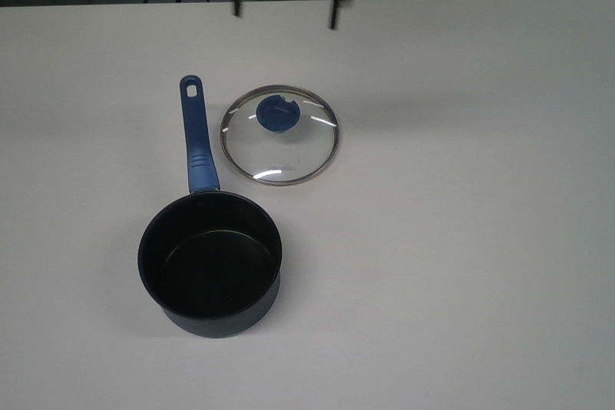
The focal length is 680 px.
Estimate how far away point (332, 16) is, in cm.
64.8
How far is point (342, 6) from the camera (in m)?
0.641
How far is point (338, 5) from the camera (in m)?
0.642
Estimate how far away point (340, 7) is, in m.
0.643
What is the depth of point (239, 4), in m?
0.647
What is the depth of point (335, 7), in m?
0.638
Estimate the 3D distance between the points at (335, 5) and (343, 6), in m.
0.009
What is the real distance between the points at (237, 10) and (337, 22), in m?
0.096
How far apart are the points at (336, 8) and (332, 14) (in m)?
0.009
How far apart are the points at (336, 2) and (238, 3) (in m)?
0.094
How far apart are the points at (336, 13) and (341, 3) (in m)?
0.010
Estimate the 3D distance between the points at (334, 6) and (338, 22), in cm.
2.4
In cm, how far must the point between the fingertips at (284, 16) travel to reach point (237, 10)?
4.6
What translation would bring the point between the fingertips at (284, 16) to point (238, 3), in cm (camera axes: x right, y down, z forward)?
-4.2, -0.6, -1.9
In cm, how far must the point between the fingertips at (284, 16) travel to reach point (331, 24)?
4.8
